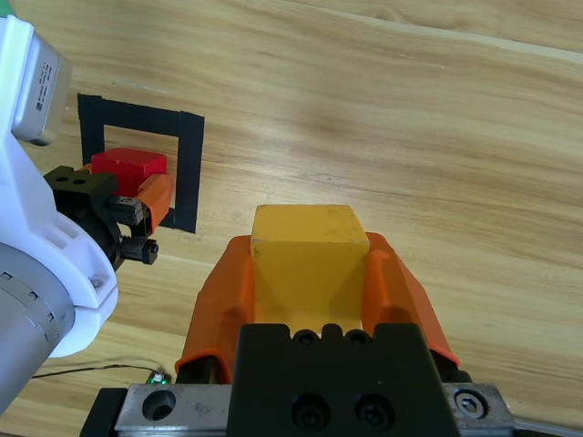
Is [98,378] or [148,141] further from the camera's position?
[98,378]

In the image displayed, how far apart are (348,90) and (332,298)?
18.3 cm

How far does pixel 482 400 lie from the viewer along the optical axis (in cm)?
7.6

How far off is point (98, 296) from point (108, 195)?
0.235 feet

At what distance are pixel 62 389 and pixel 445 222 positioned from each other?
45.5cm

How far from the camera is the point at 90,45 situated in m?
0.26

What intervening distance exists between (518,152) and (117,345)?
41.8cm

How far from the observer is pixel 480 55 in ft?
0.81

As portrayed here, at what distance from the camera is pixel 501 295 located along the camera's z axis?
32.1cm

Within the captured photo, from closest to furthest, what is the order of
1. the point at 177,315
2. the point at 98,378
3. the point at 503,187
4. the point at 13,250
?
the point at 13,250
the point at 503,187
the point at 177,315
the point at 98,378

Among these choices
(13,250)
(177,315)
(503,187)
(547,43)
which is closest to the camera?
(13,250)

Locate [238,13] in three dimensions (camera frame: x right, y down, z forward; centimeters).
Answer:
(-3.7, -14.9, 24.8)

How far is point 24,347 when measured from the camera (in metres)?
0.14

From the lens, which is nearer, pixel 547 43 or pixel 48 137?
pixel 48 137

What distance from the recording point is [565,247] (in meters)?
0.30

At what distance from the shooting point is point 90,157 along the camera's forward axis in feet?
0.98

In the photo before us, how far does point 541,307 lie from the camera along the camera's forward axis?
0.32 meters

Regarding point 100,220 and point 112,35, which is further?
point 112,35

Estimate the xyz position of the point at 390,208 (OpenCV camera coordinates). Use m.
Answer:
(0.082, -0.014, 0.296)

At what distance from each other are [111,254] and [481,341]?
0.33 m

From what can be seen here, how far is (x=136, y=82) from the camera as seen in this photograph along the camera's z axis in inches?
10.70

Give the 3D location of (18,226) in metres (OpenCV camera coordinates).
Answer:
(-0.113, 0.000, 0.146)

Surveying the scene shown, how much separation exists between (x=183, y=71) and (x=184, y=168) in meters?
0.07
